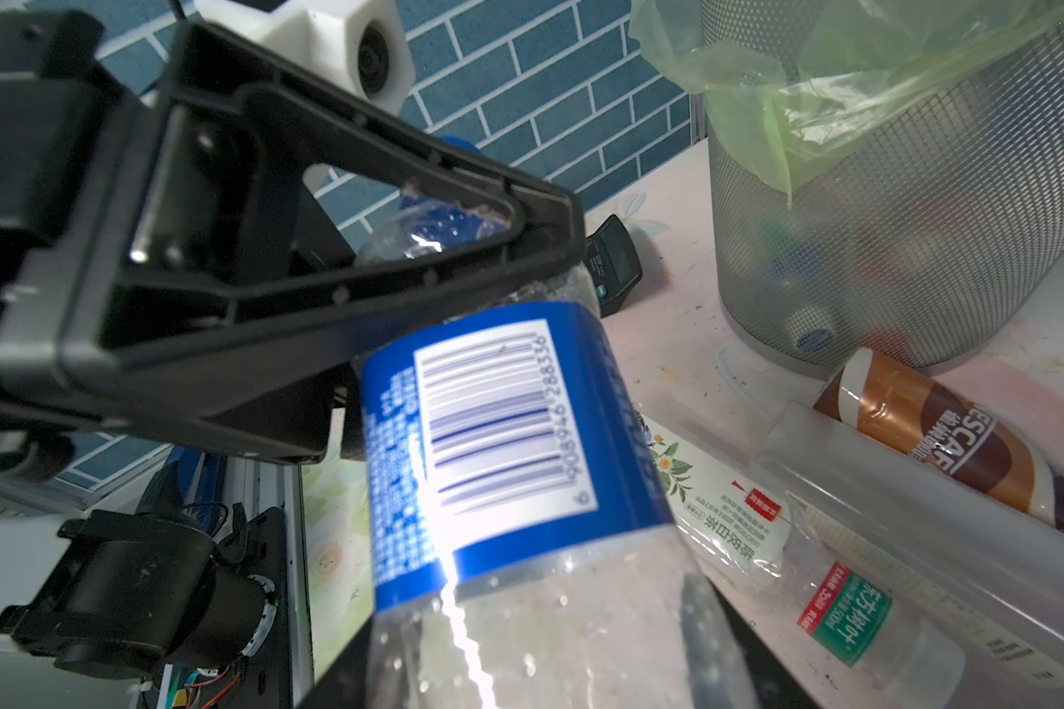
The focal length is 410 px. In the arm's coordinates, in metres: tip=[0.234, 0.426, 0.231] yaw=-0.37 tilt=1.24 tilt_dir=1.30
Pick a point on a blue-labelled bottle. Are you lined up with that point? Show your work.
Blue-labelled bottle: at (514, 417)
Spot straight below the gripper: (542, 598)
Gap right in the picture ≈ 0.009 m (measured in the arm's xy plane; from this camera angle, the point appears left of the landing spot)
Gap up in the picture ≈ 0.012 m
Picture right, in the arm's axes = (cos(yaw), sin(yaw)) = (cos(-0.37), sin(-0.37)) = (0.932, -0.362)
Picture up, in the arm's axes = (-sin(yaw), cos(yaw)) = (0.362, 0.932)
Move = gap right · picture right + gap up · picture up = 0.009 · (0.932, -0.362) + 0.012 · (0.362, 0.932) = (0.013, 0.008) m
Target = tip + move = (0.234, 0.426) + (0.013, 0.008) = (0.247, 0.434) m
Length of the move = √(0.013² + 0.008²) = 0.015 m
Lined up (within 0.02 m)? 0.015 < 0.02, so yes
